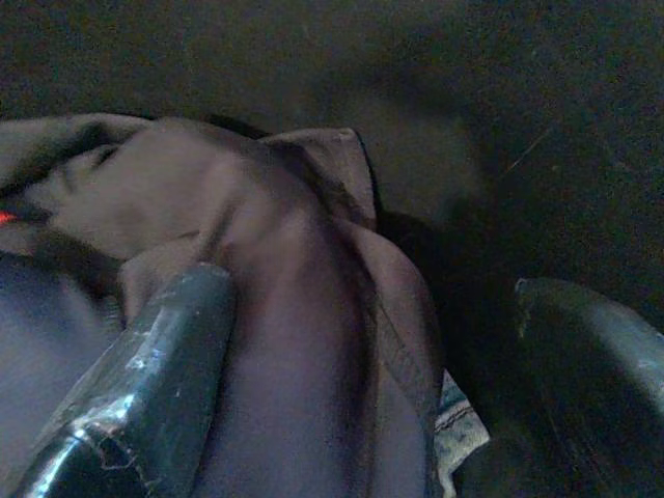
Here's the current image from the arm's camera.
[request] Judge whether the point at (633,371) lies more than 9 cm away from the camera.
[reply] Nope.
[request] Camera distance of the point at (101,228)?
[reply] Looks like 12.1 cm.
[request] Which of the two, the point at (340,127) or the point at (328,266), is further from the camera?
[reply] The point at (340,127) is deeper.
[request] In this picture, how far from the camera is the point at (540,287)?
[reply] Approximately 9.3 cm.
